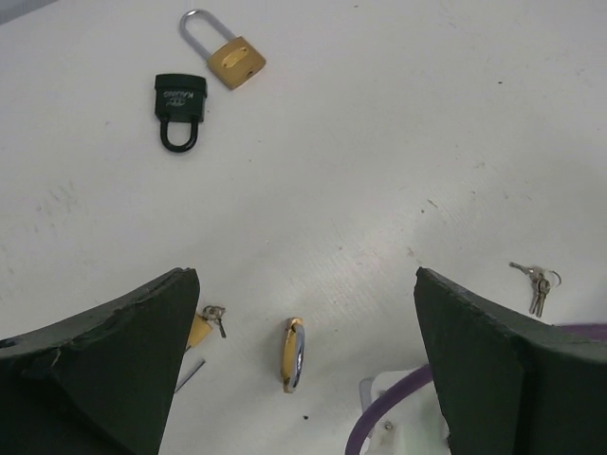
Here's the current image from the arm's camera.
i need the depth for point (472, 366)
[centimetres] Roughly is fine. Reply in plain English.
Roughly 9 cm from the viewpoint.
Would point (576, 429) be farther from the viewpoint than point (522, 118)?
No
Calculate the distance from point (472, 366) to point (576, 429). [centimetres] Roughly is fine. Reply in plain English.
roughly 3 cm
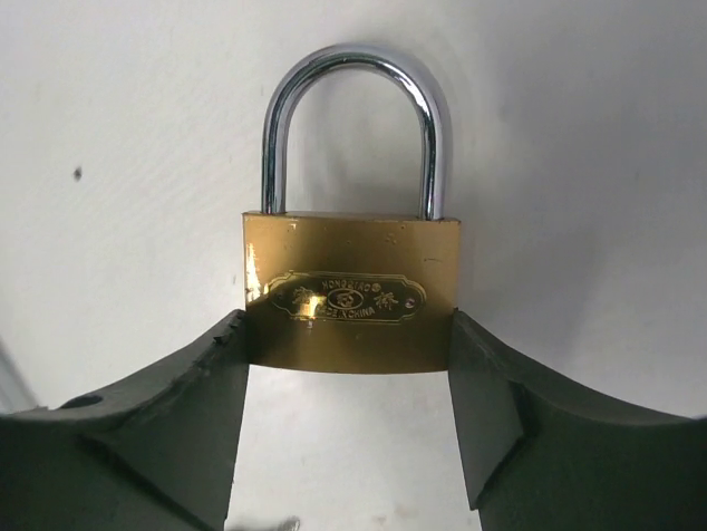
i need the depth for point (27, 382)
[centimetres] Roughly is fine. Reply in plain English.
Roughly 27 cm from the viewpoint.
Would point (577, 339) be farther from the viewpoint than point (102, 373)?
No
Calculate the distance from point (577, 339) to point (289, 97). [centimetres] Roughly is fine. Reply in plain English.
roughly 12 cm
